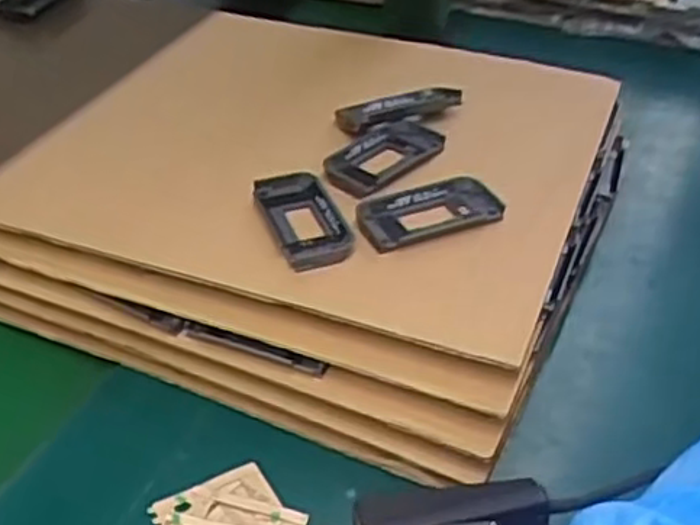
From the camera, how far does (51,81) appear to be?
65.4cm

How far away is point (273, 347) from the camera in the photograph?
417 millimetres

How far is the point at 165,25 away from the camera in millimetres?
680

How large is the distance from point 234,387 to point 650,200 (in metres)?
0.324

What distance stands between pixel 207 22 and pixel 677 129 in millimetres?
358

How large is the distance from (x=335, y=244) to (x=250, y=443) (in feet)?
0.358

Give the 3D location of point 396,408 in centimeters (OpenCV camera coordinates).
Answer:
(2.1, 6.8, 40.1)

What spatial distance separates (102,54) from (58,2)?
8.4 centimetres

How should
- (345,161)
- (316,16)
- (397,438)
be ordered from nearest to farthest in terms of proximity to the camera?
(397,438) → (345,161) → (316,16)

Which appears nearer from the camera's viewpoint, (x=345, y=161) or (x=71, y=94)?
(x=345, y=161)

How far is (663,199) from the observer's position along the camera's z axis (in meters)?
0.605

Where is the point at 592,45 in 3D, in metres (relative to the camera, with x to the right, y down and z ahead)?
(0.201, -0.180, 0.762)

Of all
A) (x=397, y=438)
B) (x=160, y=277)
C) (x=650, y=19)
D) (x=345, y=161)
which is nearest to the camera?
(x=397, y=438)

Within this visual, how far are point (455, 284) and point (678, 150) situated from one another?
0.598 ft

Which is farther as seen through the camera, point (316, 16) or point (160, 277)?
point (316, 16)

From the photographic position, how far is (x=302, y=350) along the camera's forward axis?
1.354 ft

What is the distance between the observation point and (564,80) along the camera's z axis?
0.602 m

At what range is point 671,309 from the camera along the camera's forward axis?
53.9 cm

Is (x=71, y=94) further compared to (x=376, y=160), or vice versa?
(x=71, y=94)

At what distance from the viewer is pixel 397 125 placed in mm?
540

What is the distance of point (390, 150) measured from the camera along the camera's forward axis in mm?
529

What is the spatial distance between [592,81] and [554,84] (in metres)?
0.027

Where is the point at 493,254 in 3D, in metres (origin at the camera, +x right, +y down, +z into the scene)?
(0.106, -0.005, 0.659)
